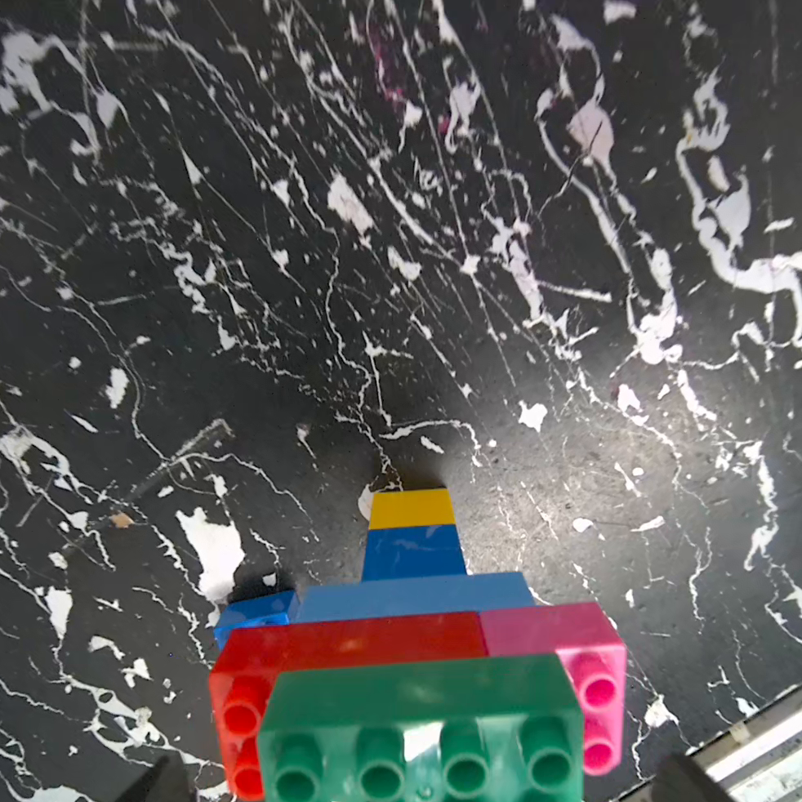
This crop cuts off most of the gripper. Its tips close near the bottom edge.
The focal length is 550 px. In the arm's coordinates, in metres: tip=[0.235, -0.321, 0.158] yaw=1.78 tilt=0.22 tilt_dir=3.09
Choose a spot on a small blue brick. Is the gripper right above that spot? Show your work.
Small blue brick: pixel (420, 550)
Where the gripper would land: (424, 751)
Offset right in the image: about 0.003 m
Offset up in the image: about 0.003 m
Image right, in the arm's axes = (cos(yaw), sin(yaw)) = (cos(1.78), sin(1.78)) = (-0.208, 0.978)
Image up, in the arm's axes = (-sin(yaw), cos(yaw)) = (-0.978, -0.208)
Move = offset right * image right + offset up * image up = 0.003 * (-0.208, 0.978) + 0.003 * (-0.978, -0.208) = (-0.004, 0.002) m
Goal = tip + move = (0.235, -0.321) + (-0.004, 0.002) = (0.231, -0.319) m
Distance to move = sqrt((-0.004)^2 + 0.002^2) = 0.004 m
Lined up (within 0.02 m)? 0.004 < 0.02, so yes
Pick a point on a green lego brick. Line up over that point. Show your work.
Green lego brick: pixel (420, 761)
Where the gripper would land: (424, 751)
Offset right in the image: about -0.002 m
Offset up in the image: about -0.003 m
Image right, in the arm's axes = (cos(yaw), sin(yaw)) = (cos(1.78), sin(1.78)) = (-0.208, 0.978)
Image up, in the arm's axes = (-sin(yaw), cos(yaw)) = (-0.978, -0.208)
Move = offset right * image right + offset up * image up = -0.002 * (-0.208, 0.978) + (-0.003) * (-0.978, -0.208) = (0.003, -0.001) m
Goal = tip + move = (0.235, -0.321) + (0.003, -0.001) = (0.238, -0.322) m
Distance to move = sqrt(0.003^2 + (-0.001)^2) = 0.003 m
Lined up to begin with (within 0.02 m)? 0.003 < 0.02, so yes
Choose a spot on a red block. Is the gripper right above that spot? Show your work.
Red block: pixel (261, 652)
Where the gripper would land: (424, 751)
Offset right in the image: about -0.037 m
Offset up in the image: about 0.003 m
Image right, in the arm's axes = (cos(yaw), sin(yaw)) = (cos(1.78), sin(1.78)) = (-0.208, 0.978)
Image up, in the arm's axes = (-sin(yaw), cos(yaw)) = (-0.978, -0.208)
Move = offset right * image right + offset up * image up = -0.037 * (-0.208, 0.978) + 0.003 * (-0.978, -0.208) = (0.005, -0.037) m
Goal = tip + move = (0.235, -0.321) + (0.005, -0.037) = (0.240, -0.358) m
Distance to move = sqrt(0.005^2 + (-0.037)^2) = 0.037 m
Lined up (within 0.02 m)? 0.037 >= 0.02, so no
